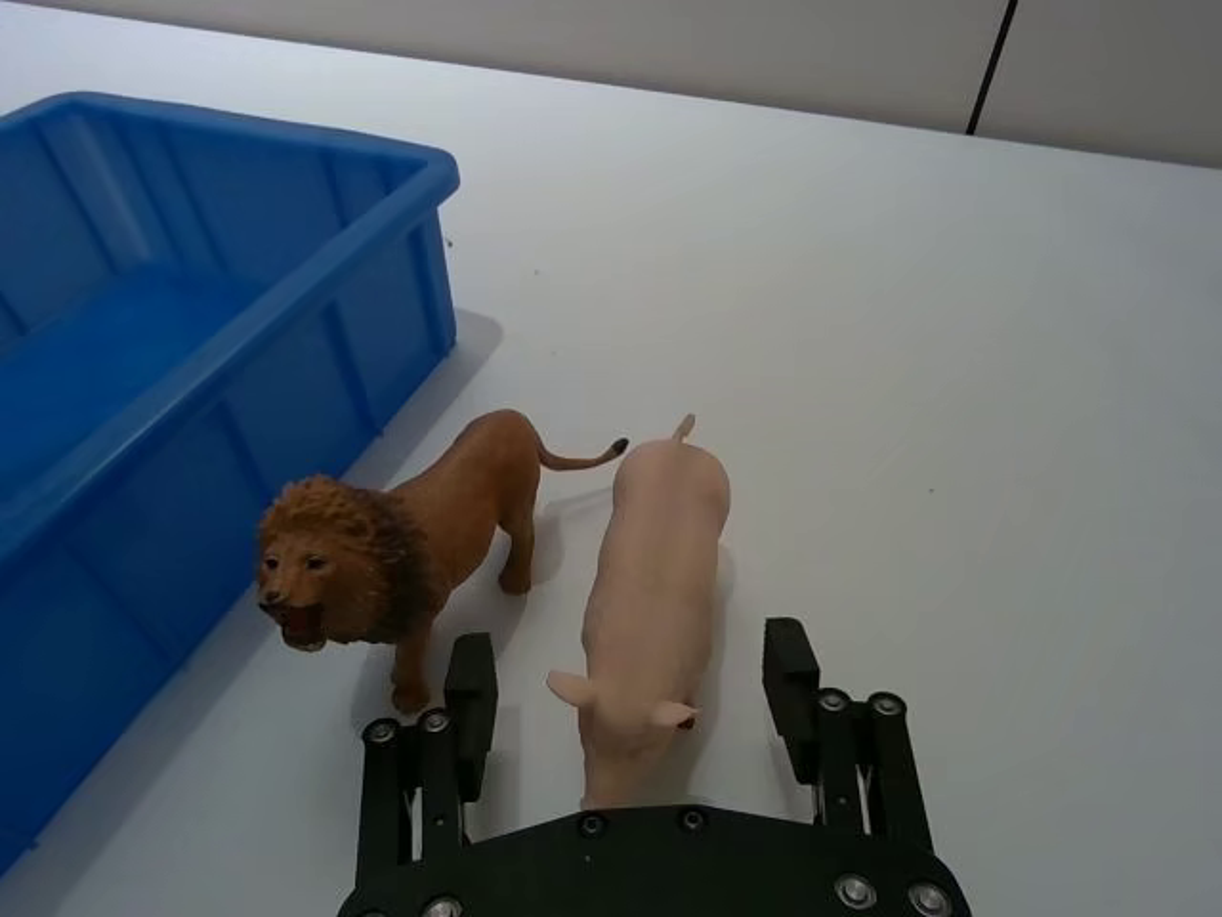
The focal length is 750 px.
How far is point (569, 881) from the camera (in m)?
0.104
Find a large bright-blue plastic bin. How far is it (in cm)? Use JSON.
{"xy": [249, 142], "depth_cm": 26.9}
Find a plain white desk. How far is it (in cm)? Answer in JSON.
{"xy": [917, 346], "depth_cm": 29.4}
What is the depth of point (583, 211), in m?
0.371
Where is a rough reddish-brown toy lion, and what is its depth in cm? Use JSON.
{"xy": [428, 535], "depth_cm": 16.1}
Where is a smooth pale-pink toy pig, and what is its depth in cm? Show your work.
Pixel: (652, 574)
Endpoints: (589, 601), (714, 626)
Size in pixels = √((714 − 589)² + (626 − 601)²) = 127 px
Physical size ≈ 3.0 cm
Distance = focal length × physical size ÷ size in pixels = 750 × 3.0 ÷ 127 = 17.7 cm
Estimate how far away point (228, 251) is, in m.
0.312
